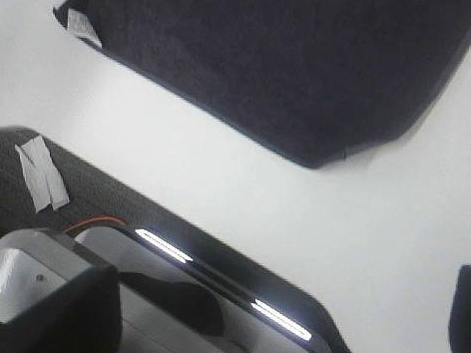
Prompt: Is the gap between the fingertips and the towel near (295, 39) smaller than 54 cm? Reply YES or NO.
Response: YES

